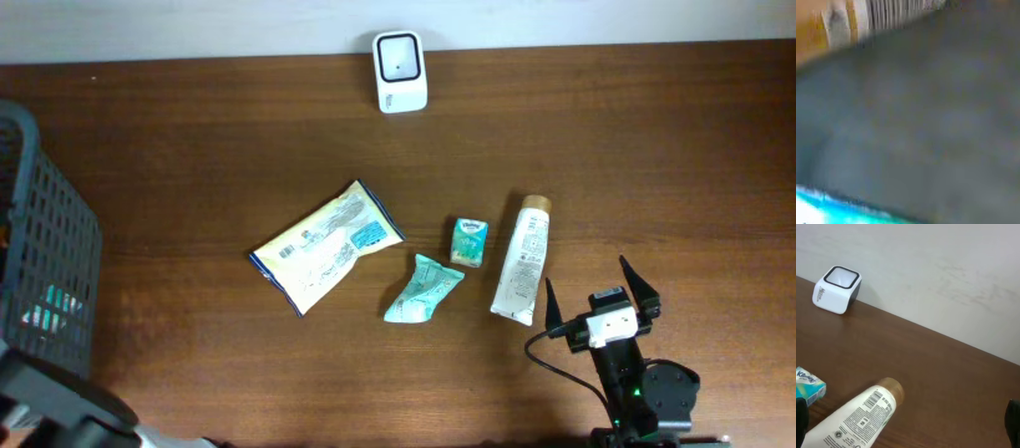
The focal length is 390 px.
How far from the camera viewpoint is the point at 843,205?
0.192 metres

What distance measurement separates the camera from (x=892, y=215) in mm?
201

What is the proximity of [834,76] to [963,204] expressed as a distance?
9.3cm

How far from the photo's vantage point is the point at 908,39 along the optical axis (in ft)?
0.683

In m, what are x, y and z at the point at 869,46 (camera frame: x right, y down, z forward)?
(-0.020, -0.033, 0.204)

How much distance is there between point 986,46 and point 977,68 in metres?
0.012

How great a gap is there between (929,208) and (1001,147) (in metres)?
0.048

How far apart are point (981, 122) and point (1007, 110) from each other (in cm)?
1.4

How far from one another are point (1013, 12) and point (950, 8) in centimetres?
3.1

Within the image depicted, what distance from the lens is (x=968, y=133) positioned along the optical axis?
0.699 feet

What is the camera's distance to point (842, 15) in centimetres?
16.5

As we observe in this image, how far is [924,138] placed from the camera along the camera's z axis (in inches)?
8.18

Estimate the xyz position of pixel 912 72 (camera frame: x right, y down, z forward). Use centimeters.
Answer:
(0.1, -2.0, 20.8)

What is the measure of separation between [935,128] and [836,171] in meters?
0.055

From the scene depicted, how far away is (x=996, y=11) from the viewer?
21.8cm

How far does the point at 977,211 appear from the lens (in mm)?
212

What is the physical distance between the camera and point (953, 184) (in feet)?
0.688

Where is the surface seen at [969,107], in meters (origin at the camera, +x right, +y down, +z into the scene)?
(0.029, -0.002, 0.214)
